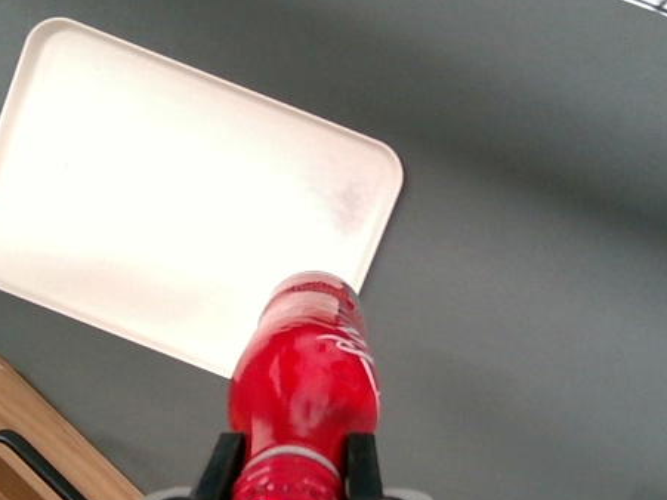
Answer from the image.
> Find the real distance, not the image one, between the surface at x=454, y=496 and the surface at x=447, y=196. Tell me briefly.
About 305 mm apart.
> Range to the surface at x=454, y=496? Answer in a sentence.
The camera is 575 mm from the surface at x=454, y=496.
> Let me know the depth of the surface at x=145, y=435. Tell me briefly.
Roughly 566 mm.
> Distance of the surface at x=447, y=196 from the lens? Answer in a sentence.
It's 559 mm away.
